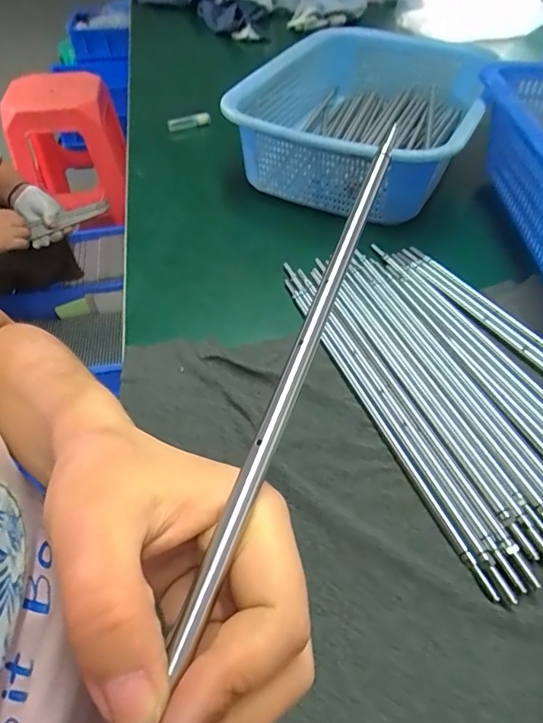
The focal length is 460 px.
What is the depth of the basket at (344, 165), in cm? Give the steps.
Edge pixels: (220, 111), (485, 111)
True size ≈ 31.1 cm
Apparent size = 485 − 220 = 265 px
Distance from the camera = focal length × true size ÷ apparent size = 460 × 31.1 ÷ 265 = 54.0 cm
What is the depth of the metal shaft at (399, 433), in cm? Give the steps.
Edge pixels: (302, 272), (516, 603)
True size ≈ 28.0 cm
Apparent size = √((516 − 302)² + (603 − 272)²) = 394 px
Distance from the camera = focal length × true size ÷ apparent size = 460 × 28.0 ÷ 394 = 32.7 cm
